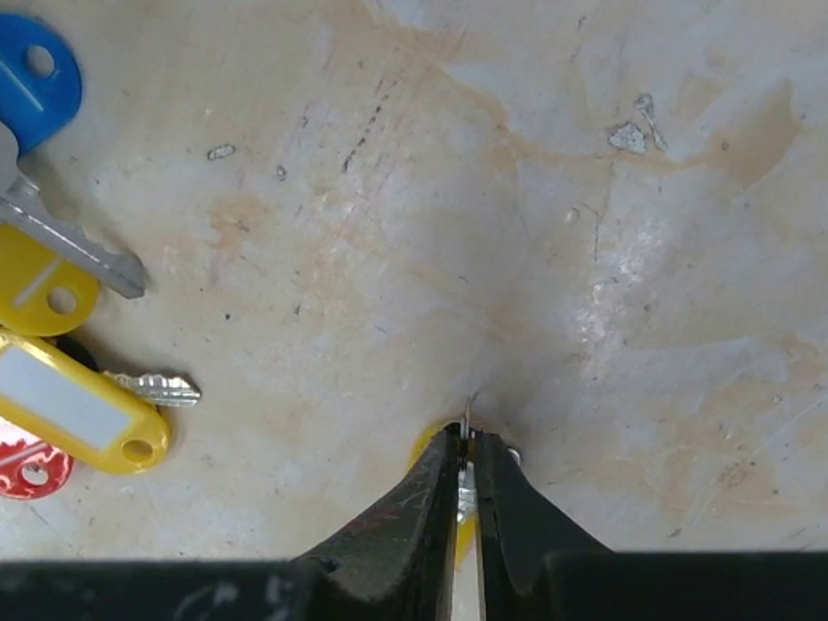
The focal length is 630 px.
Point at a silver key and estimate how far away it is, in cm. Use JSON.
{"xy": [7, 199], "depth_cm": 12.3}
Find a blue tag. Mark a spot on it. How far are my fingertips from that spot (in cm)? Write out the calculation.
Where the fingertips would meet: pixel (468, 442), depth ≈ 14.9 cm
Blue tag: pixel (27, 80), depth ≈ 12.3 cm
Forward = object depth − fingertip depth = 12.3 − 14.9 = -2.6 cm
Right of the fingertips ≈ -8.7 cm
Down from the fingertips ≈ -7.5 cm
Straight-line distance = √(forward² + right² + down²) = √((-2.6)² + (-8.7)² + (-7.5)²) = 11.8 cm
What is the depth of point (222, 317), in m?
0.145
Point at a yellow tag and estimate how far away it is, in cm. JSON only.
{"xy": [27, 383], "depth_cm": 13.9}
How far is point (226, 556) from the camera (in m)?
0.170
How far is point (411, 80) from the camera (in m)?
0.126
